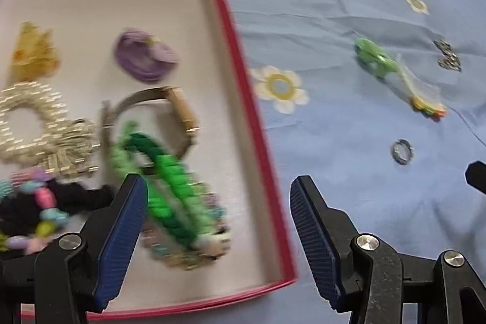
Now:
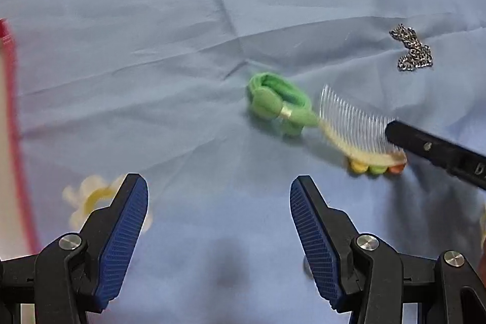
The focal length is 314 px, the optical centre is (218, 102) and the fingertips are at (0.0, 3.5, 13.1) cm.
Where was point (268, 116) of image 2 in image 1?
[369, 61]
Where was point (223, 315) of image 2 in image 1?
[351, 169]
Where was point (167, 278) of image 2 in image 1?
[318, 136]
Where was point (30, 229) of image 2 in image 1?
[243, 85]
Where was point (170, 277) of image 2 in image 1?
[319, 135]
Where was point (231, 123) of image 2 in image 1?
[348, 60]
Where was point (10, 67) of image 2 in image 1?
out of view
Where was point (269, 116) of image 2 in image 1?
[369, 61]
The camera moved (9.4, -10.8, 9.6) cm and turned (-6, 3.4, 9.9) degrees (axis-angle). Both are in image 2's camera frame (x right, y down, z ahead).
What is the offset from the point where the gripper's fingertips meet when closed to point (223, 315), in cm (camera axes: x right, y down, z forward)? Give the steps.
In image 1: (351, 169)
Lens distortion: too large to triangulate
Estimated depth ≈ 14.7 cm
Right of the camera ≈ 0.3 cm
Down from the camera ≈ 12.0 cm
Offset = (right, down, depth) - fingertips = (0.3, 12.0, 14.7) - (0.0, 3.5, 13.1) = (0.3, 8.5, 1.6) cm
If I closed now, would that point be between the fingertips? no
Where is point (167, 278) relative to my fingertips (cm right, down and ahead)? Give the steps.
In image 1: (318, 136)
Lens distortion: too large to triangulate
Estimated depth ≈ 15.2 cm
Right of the camera ≈ -2.8 cm
Down from the camera ≈ 9.7 cm
Offset = (right, down, depth) - fingertips = (-2.8, 9.7, 15.2) - (0.0, 3.5, 13.1) = (-2.8, 6.2, 2.1) cm
If I closed now, would that point be between the fingertips? no
